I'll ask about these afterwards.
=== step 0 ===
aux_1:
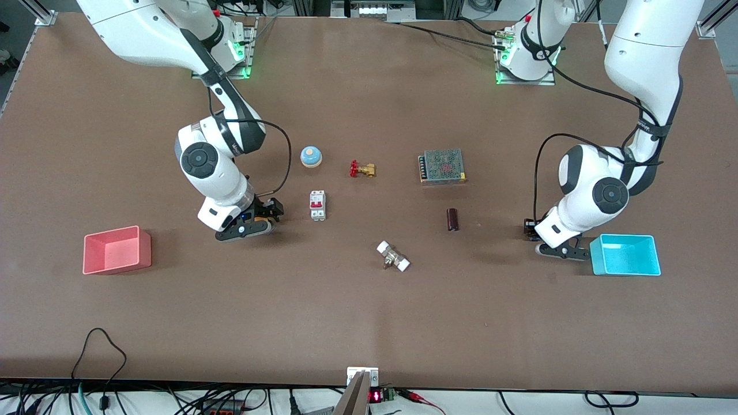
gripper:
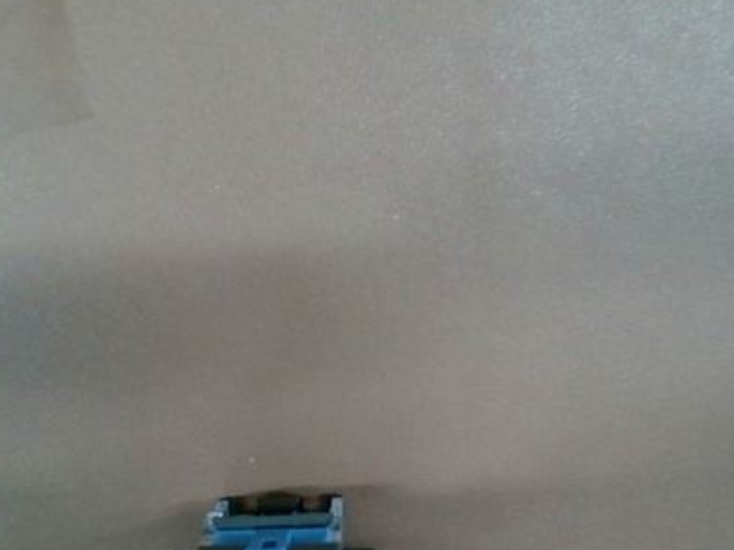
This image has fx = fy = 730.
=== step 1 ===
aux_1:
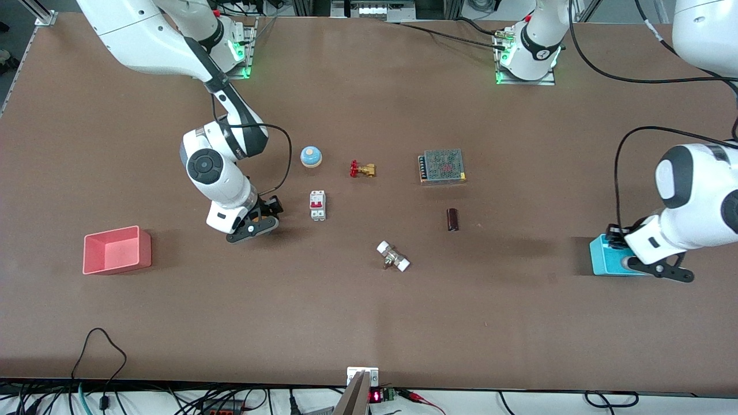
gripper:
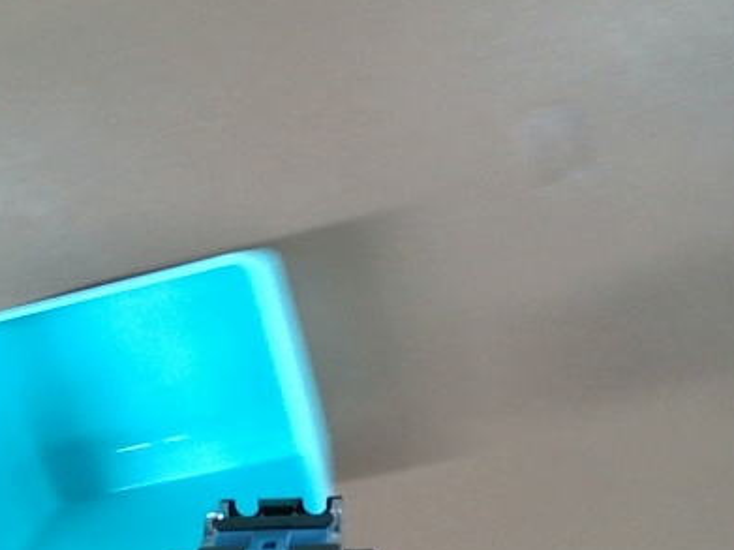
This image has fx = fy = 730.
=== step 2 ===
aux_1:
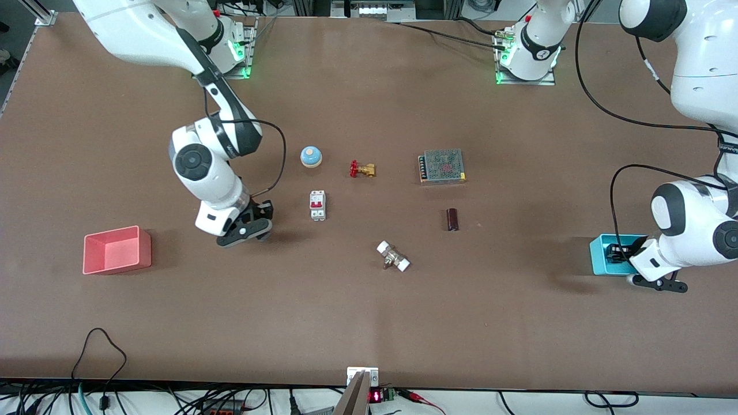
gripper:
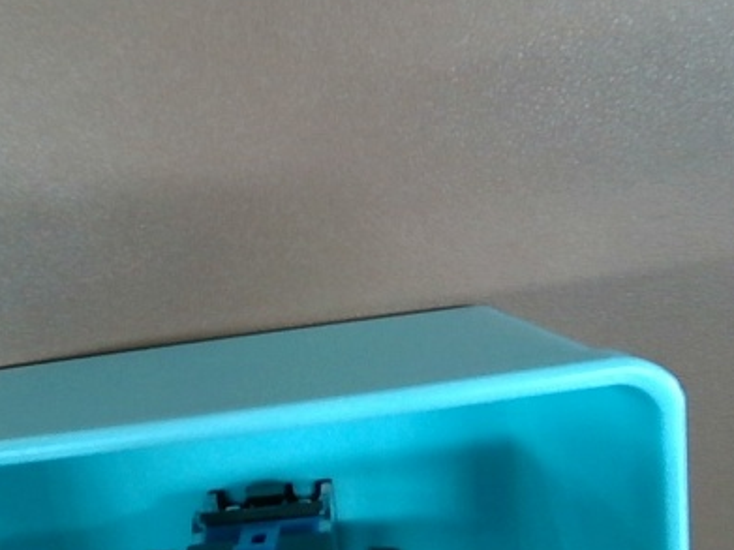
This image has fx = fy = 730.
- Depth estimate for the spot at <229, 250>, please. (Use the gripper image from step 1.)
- 29.8 centimeters
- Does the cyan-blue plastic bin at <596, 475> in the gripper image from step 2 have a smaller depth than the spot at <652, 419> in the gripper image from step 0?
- Yes
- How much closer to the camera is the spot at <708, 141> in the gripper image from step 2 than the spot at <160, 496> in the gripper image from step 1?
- 14.2 centimeters
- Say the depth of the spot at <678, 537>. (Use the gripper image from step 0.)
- 17.6 centimeters
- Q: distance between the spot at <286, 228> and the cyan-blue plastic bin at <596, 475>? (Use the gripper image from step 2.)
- 8.0 centimeters
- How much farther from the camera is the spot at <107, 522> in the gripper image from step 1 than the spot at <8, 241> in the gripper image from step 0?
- 13.4 centimeters
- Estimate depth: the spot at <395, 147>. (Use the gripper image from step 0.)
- 16.2 centimeters
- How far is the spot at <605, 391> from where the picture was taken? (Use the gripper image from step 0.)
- 17.1 centimeters
